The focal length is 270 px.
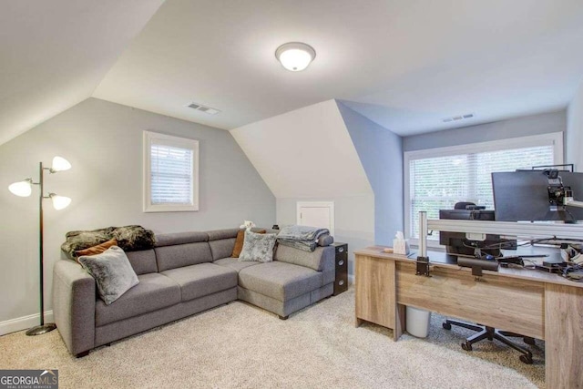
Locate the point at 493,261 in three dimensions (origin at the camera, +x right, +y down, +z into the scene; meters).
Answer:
(1.55, 0.52, 2.06)

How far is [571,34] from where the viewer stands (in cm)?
199

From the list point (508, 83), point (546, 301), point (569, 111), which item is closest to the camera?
point (546, 301)

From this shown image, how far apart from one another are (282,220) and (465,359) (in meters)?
3.53

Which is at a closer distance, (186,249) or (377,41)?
(377,41)

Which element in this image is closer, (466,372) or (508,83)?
(466,372)

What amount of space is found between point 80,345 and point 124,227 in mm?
1409

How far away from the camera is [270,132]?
417 centimetres

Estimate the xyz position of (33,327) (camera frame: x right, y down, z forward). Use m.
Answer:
(-2.66, 1.37, 2.77)

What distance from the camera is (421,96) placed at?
316cm

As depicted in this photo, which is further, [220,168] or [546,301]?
[220,168]

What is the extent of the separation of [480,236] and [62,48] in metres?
3.00

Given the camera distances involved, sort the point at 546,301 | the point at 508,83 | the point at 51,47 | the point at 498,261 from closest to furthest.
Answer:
the point at 51,47 < the point at 546,301 < the point at 498,261 < the point at 508,83

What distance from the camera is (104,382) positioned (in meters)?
1.94

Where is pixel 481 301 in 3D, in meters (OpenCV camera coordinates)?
(1.50, 0.85, 2.12)

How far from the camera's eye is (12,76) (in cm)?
144

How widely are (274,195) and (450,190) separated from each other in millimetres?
3150

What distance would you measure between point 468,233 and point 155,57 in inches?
117

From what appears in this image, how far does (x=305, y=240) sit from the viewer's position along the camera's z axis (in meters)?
3.59

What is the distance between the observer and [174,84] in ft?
9.29

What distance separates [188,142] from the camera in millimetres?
4043

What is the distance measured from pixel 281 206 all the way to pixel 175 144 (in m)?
2.26

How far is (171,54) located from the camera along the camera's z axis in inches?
88.5
